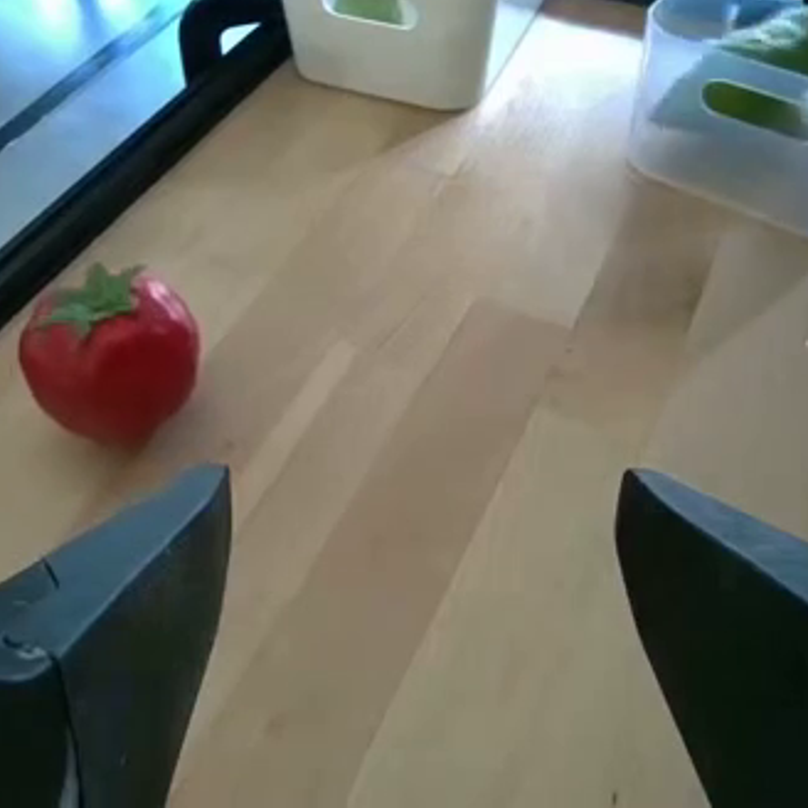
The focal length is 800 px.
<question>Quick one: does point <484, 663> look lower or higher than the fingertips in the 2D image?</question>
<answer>Lower</answer>
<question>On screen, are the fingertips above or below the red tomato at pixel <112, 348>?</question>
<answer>Below</answer>
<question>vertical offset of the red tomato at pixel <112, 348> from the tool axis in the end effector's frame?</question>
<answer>Down: 1.4 in</answer>
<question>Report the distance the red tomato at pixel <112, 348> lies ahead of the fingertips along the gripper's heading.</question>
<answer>7.1 in</answer>
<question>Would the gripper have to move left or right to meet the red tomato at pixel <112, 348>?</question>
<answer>Left</answer>
